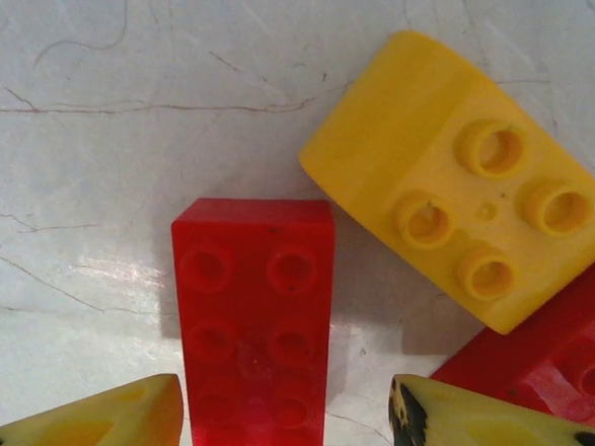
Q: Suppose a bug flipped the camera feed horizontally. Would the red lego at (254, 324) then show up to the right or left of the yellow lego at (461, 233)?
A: right
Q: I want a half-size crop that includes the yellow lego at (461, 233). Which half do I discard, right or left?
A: left
